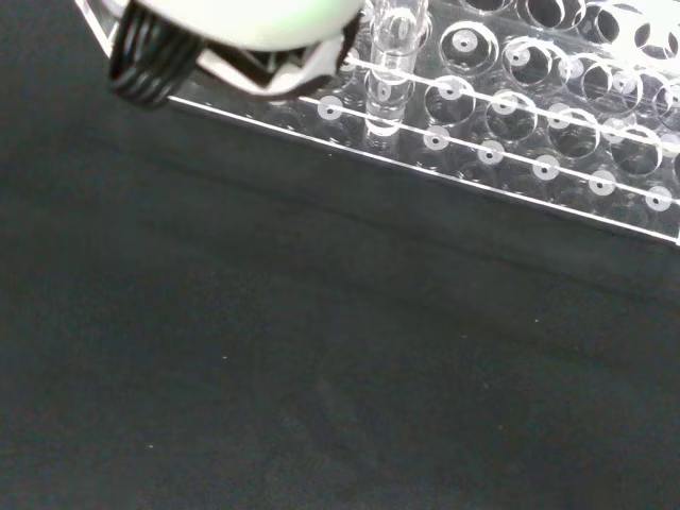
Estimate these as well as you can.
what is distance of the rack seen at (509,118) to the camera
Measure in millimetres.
258 millimetres

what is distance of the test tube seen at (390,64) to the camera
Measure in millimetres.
234 millimetres

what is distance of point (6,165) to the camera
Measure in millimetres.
273 millimetres

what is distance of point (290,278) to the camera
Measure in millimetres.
263 millimetres

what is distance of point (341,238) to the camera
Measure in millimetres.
268 millimetres

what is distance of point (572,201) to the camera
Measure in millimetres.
275 millimetres

